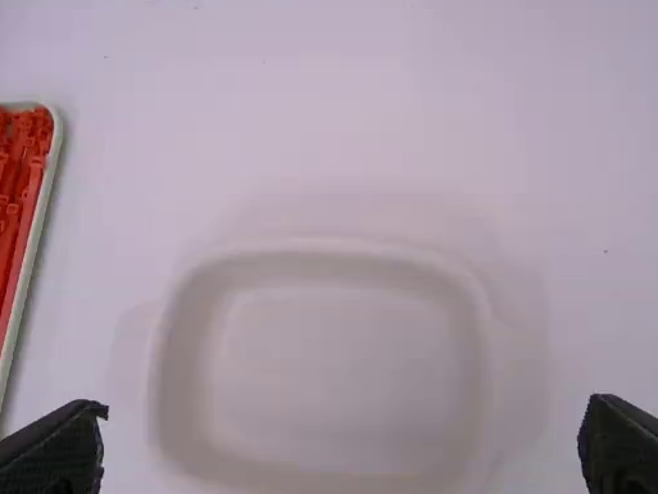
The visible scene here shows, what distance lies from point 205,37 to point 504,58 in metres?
0.232

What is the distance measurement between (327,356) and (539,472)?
133 millimetres

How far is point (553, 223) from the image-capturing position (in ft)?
1.011

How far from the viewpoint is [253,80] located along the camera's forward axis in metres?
0.383

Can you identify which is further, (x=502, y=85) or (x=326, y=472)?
(x=502, y=85)

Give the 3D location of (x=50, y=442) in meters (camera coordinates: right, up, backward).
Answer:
(-0.044, -0.031, -0.081)

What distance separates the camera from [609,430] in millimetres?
84

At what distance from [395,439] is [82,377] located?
20.8 cm

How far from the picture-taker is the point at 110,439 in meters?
0.321

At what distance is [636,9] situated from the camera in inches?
13.47

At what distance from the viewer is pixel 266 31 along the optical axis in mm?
394

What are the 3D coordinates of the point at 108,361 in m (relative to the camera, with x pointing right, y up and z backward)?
(-0.146, -0.076, -0.336)

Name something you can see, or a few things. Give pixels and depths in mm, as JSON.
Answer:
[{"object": "white dish", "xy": [329, 365], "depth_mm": 305}]

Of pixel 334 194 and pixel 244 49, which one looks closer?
pixel 334 194

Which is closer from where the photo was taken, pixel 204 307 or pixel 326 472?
pixel 326 472

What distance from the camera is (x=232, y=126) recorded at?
373mm

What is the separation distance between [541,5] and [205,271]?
301 millimetres

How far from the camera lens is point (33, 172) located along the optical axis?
0.371 m
